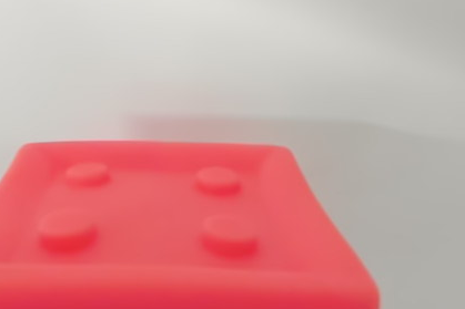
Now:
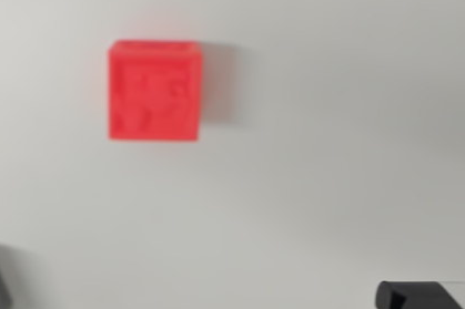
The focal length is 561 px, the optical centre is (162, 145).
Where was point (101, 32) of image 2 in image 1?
[12, 91]
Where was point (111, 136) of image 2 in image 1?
out of view
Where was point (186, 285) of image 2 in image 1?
out of view
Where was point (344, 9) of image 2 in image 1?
out of view
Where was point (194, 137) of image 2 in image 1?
out of view
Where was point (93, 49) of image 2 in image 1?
out of view
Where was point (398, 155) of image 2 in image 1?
out of view
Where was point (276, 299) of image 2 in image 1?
out of view
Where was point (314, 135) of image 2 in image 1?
out of view
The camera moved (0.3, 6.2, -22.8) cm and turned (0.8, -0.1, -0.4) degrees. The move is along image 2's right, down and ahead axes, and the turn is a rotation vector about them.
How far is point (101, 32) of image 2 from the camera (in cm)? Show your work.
Match in image 1: (12, 91)
Lens distortion: small
Corrected for the turn = (12, 91) rotated by (-0.8, 0.1, 0.4) degrees = (14, 98)
Disparity in x = 14 − 101 = -87 px
Pixels from centre = 14 − 162 = -148 px
Depth = (focal length × move right − pixels from centre × move ahead) ÷ disparity = (561 × 0.3 − (-148) × (-22.8)) ÷ (-87) = (168.3 − 3374.4) ÷ (-87) = -3206.1 ÷ (-87) = 36.9 cm
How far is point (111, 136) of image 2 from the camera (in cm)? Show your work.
Match in image 1: out of view, so can't triangulate
Depth by eye ≈ 33.2 cm
